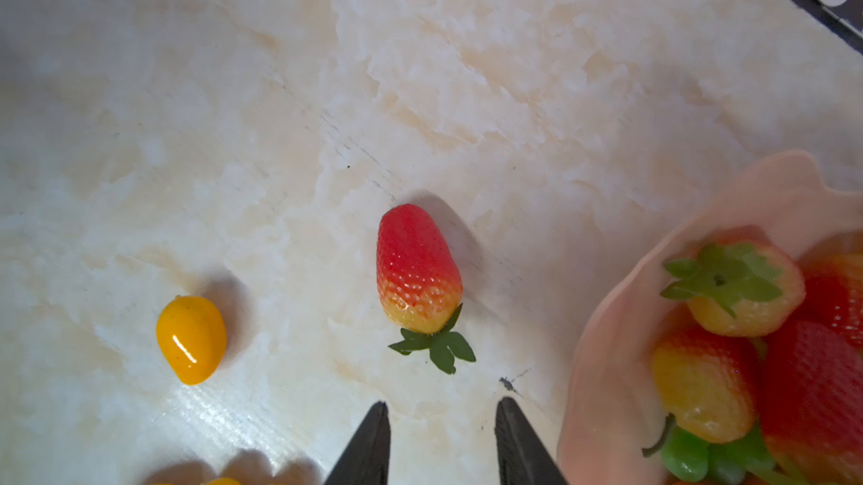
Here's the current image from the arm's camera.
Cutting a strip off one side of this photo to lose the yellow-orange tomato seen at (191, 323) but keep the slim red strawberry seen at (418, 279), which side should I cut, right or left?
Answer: left
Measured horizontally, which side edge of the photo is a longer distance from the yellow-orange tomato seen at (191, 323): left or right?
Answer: right
